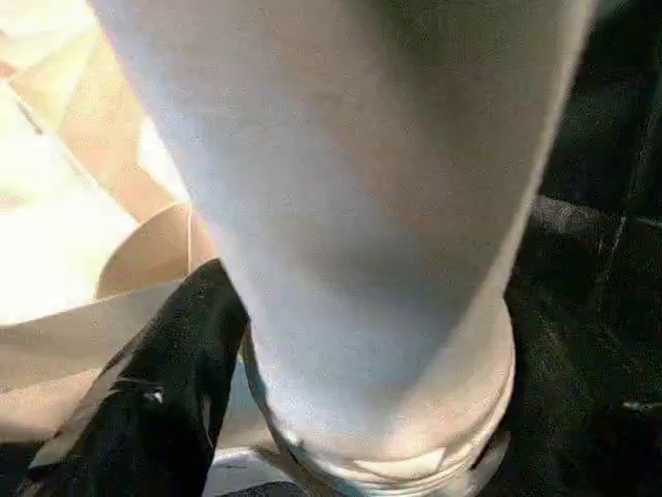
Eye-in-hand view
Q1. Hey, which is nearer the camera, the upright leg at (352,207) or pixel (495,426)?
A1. The upright leg at (352,207)

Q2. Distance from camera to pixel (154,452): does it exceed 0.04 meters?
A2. Yes

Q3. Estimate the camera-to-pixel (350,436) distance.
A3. 0.077 meters

